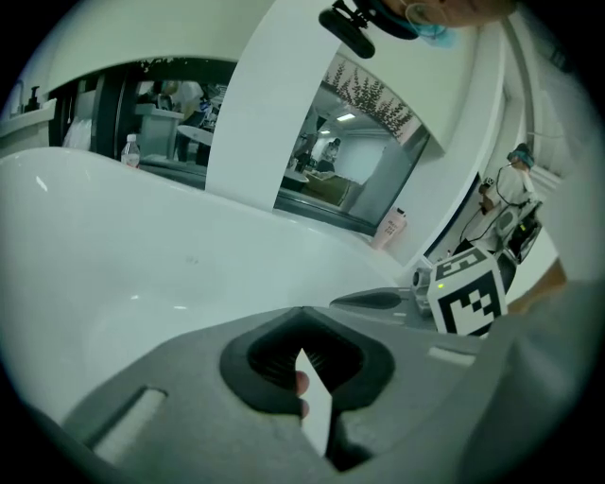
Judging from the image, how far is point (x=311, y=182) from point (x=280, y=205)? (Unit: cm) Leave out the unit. 189.3
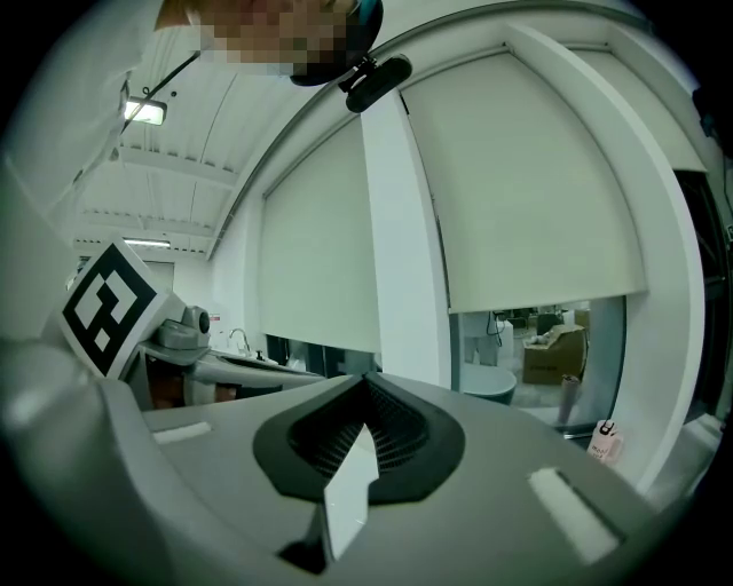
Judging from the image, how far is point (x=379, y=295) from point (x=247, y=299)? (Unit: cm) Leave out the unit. 169.0
